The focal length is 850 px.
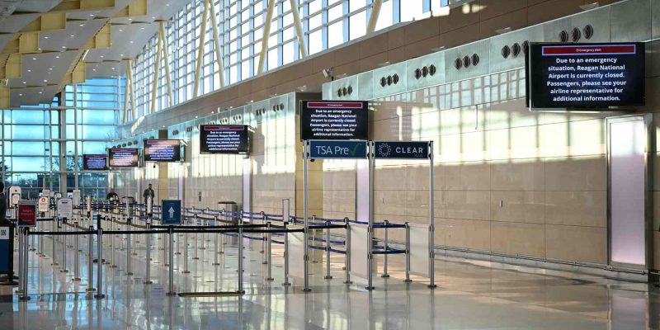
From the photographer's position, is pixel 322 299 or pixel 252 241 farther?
pixel 252 241

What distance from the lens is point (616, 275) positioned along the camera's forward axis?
14805mm

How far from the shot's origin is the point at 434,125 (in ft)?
70.0

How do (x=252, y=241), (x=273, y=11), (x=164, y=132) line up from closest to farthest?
(x=252, y=241), (x=273, y=11), (x=164, y=132)

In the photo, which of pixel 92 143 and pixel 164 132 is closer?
pixel 164 132

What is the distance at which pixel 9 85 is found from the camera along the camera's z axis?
54375mm

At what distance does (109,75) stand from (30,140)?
8.57 m

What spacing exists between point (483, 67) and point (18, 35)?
20.6 meters

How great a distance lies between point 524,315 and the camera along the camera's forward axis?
1082 cm

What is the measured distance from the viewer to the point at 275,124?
34.2 metres

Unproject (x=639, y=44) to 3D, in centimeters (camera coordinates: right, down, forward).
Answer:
(522, -202, 1430)

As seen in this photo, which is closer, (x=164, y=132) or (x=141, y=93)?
(x=164, y=132)

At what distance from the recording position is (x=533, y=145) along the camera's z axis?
682 inches

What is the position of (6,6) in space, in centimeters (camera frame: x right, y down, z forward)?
(-818, -401, 2142)

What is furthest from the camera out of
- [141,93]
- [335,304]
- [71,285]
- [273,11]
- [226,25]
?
[141,93]

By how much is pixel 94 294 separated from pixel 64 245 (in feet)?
18.0

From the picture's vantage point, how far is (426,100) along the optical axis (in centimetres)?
2177

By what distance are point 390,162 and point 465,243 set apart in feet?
16.2

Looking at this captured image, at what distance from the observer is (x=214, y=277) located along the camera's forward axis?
51.2 feet

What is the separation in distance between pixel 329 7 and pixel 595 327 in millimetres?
23487

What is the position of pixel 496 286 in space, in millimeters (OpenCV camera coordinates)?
(2769, 2027, 14133)

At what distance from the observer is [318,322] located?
33.4 ft

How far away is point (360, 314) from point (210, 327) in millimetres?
2067
